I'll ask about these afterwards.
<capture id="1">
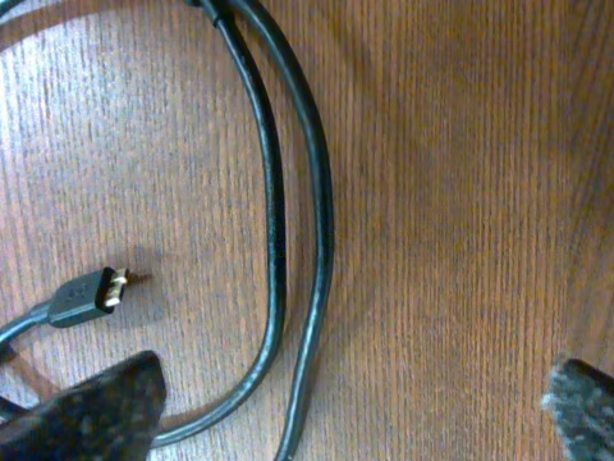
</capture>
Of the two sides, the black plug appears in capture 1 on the left.
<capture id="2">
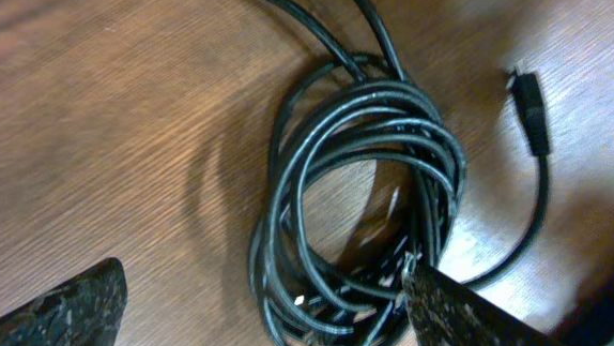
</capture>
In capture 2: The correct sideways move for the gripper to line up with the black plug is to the right.
